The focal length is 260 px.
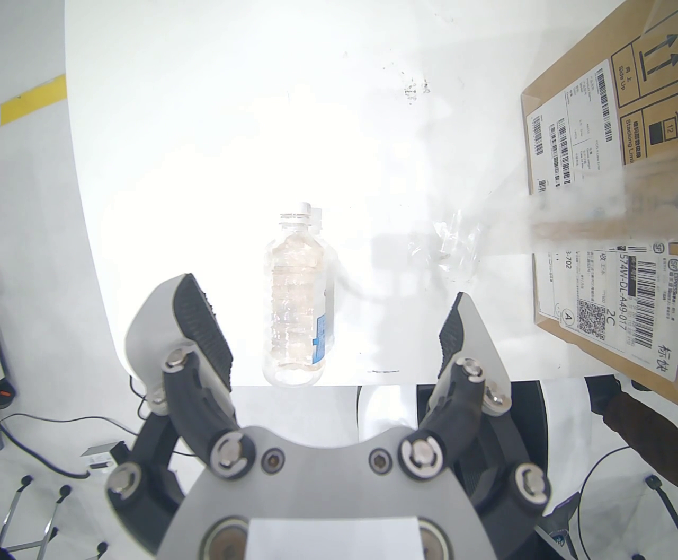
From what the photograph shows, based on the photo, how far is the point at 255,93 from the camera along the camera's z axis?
0.26 metres

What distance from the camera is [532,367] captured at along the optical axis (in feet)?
0.92

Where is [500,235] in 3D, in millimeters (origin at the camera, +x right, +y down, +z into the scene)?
(181, -50, 260)

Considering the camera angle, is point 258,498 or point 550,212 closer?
point 258,498

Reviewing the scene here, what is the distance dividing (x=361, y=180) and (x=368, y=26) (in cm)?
15.0

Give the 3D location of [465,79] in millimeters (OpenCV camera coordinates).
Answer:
(135, -201, 237)

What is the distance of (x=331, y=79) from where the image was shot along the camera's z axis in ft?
0.82

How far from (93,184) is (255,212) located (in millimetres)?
216

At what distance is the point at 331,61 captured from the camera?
0.810ft

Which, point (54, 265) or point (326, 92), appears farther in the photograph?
point (54, 265)

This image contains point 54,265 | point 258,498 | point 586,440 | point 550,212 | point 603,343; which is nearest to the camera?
point 258,498

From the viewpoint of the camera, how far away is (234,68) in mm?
257

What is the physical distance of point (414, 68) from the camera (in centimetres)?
24.0

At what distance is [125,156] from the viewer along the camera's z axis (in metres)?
0.29

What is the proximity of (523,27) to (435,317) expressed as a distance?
1.002 ft

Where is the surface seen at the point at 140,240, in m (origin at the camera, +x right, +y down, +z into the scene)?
(-0.232, -0.052, 0.303)

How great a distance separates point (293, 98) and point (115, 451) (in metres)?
1.56

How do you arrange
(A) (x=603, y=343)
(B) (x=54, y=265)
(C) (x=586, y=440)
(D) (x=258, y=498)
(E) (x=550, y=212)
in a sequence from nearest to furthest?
(D) (x=258, y=498) → (A) (x=603, y=343) → (E) (x=550, y=212) → (C) (x=586, y=440) → (B) (x=54, y=265)

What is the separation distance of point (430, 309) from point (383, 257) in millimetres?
80

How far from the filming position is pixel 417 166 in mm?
258

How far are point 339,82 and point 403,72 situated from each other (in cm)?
6.4

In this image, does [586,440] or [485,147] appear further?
[586,440]

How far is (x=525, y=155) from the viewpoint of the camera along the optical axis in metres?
0.24
